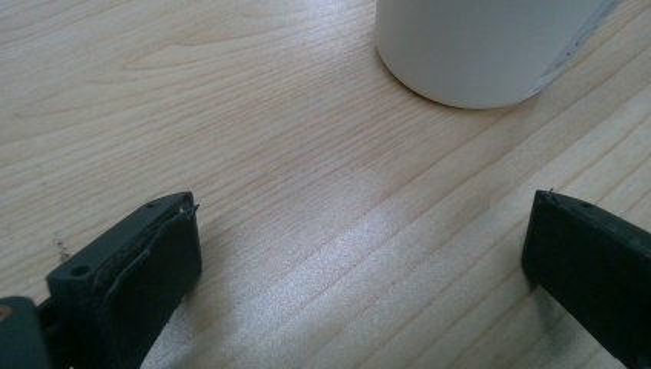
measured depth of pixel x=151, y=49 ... 14.0 centimeters.
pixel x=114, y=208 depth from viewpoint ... 11.0 centimeters.
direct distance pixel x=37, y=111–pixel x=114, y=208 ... 5.5 centimeters.
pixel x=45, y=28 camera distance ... 14.4 centimeters.
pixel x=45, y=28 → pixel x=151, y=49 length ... 4.9 centimeters.
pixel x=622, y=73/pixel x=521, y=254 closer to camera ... Pixel x=521, y=254.
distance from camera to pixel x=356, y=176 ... 12.0 centimeters.
